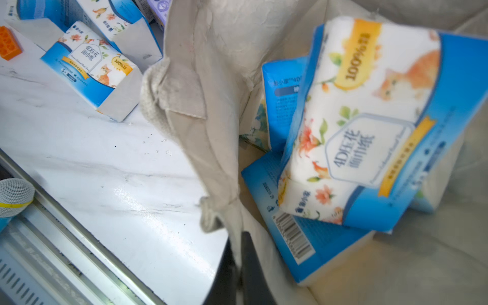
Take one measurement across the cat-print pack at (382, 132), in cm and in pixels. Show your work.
True size ≈ 12.0 cm
Edges: (363, 228), (404, 26)
Size in pixels = √((404 - 363)² + (228 - 26)²) = 206 px
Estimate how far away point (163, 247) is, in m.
0.29
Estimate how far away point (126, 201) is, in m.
0.30
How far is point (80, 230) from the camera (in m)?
0.29
